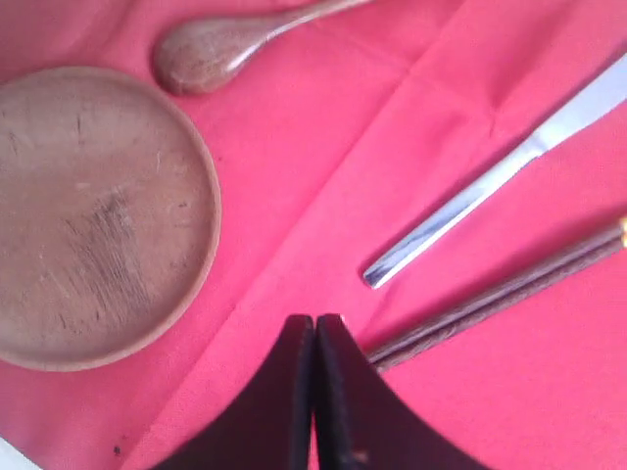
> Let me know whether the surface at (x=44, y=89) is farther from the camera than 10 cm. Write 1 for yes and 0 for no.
1
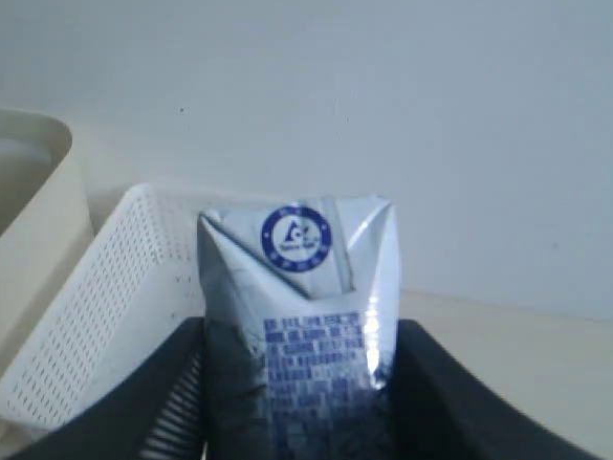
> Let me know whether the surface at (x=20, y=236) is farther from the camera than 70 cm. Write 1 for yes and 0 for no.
0
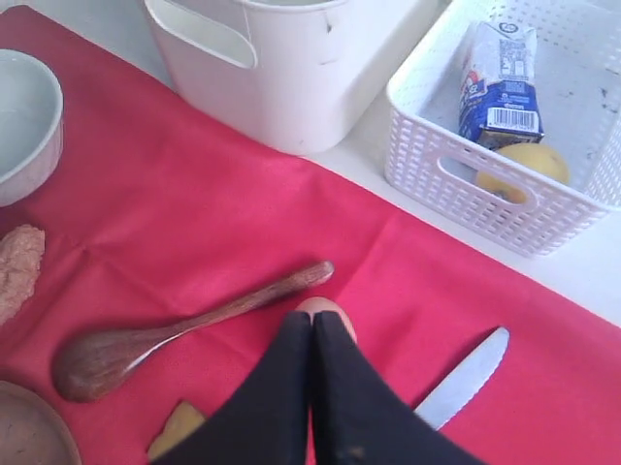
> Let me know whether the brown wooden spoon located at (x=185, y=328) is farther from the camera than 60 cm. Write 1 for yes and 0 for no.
0
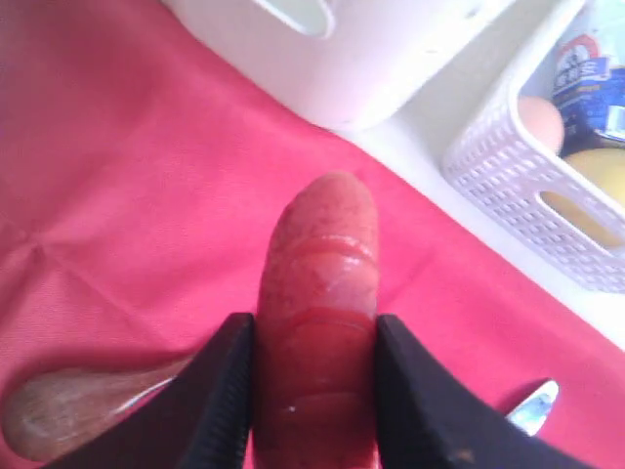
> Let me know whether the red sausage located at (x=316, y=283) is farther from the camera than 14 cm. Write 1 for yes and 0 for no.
0
